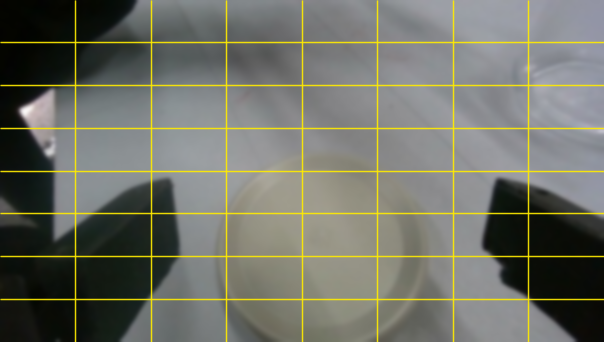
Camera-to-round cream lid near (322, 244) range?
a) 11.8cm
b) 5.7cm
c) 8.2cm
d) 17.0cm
a)
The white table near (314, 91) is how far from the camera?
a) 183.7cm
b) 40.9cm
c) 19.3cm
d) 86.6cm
c)
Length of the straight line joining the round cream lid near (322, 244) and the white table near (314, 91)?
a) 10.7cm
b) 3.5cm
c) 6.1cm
a)
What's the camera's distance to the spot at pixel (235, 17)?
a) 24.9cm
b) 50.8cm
a)
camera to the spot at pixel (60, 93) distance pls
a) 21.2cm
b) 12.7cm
a)
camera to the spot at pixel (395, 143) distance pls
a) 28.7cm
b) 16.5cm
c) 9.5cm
b)
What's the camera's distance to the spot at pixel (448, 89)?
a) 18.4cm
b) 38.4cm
a)
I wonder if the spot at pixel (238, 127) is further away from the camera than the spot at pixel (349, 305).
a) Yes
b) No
a)
